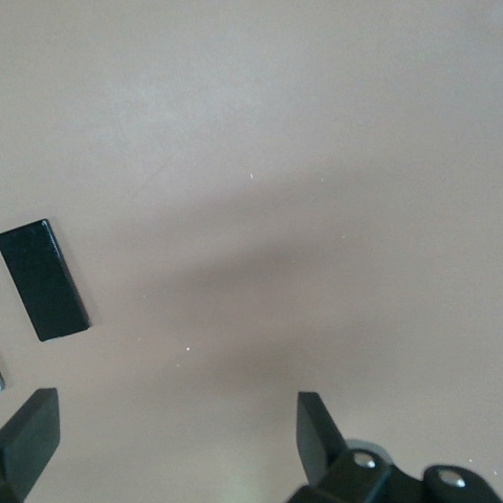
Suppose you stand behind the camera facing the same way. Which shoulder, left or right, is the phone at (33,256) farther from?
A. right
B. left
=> A
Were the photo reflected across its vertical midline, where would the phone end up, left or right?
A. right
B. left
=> A
